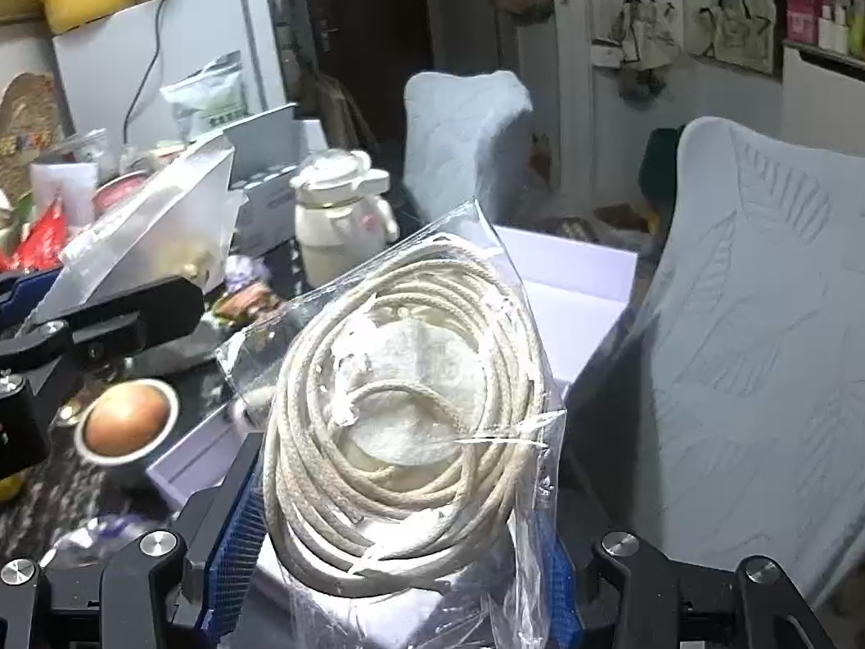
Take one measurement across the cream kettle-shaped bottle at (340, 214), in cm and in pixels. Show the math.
Physical size ≈ 11.0 cm
Edge pixels: (295, 222), (390, 207)
Size in the image = √((390 - 295)² + (222 - 207)²) = 96 px
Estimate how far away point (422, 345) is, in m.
0.11
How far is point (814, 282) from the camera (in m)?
0.35
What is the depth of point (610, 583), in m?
0.07
